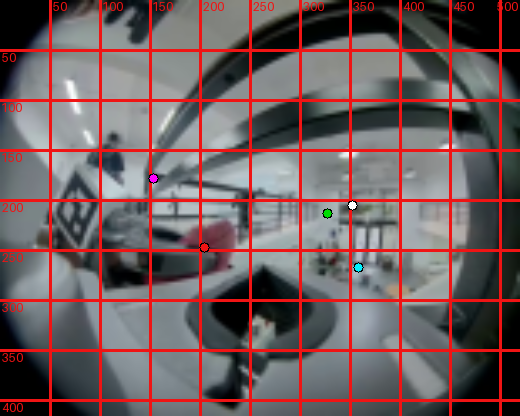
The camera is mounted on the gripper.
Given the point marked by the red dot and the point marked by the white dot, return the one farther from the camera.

point marked by the white dot

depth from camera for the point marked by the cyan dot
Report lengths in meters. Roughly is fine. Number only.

5.2

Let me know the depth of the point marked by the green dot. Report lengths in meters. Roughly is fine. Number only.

6.5

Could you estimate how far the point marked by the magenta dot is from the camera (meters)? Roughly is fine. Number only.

0.9

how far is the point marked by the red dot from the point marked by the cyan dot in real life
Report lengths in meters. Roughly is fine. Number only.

7.9

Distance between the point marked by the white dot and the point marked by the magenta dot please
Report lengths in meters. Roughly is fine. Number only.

7.8

